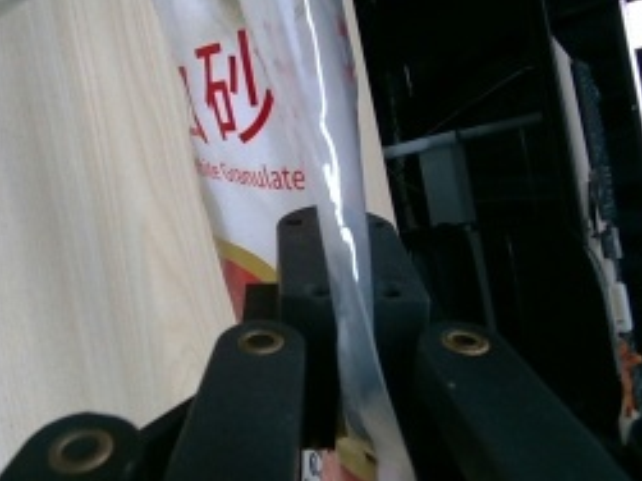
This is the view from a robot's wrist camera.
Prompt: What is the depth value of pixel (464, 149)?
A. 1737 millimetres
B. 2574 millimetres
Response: A. 1737 millimetres

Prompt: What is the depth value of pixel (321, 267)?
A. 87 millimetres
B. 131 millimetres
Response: A. 87 millimetres

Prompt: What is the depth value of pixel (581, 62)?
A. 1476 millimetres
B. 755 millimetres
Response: A. 1476 millimetres

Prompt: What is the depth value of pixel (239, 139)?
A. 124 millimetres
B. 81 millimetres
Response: A. 124 millimetres

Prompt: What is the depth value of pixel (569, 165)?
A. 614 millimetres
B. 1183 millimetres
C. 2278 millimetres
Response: B. 1183 millimetres

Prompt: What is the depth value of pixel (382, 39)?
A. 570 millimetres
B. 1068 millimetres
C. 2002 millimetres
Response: C. 2002 millimetres

